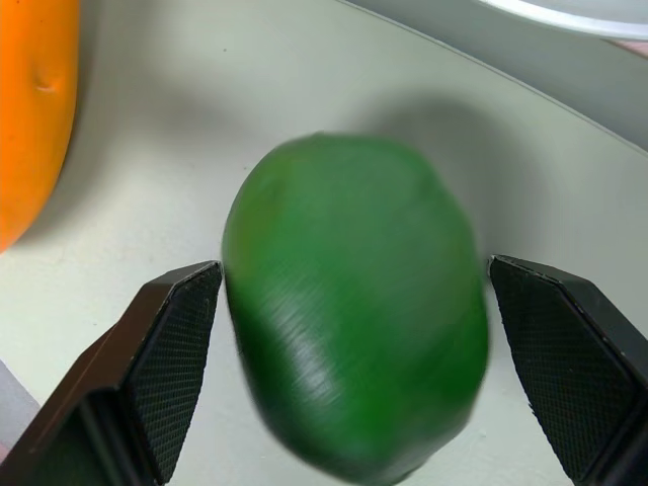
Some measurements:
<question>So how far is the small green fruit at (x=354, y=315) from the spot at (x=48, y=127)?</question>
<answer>Approximately 9.4 cm</answer>
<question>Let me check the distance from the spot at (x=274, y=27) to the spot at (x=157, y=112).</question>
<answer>Approximately 4.6 cm</answer>
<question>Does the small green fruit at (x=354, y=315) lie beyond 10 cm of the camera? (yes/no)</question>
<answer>No</answer>
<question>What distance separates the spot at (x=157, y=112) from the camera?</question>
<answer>Approximately 12.8 cm</answer>
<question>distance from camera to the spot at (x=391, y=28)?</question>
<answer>Approximately 11.0 cm</answer>
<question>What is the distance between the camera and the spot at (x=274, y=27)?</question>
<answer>Approximately 11.7 cm</answer>
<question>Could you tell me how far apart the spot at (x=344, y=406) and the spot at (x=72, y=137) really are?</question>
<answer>Approximately 12.6 cm</answer>
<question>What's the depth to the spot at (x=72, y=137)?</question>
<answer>Approximately 13.3 cm</answer>
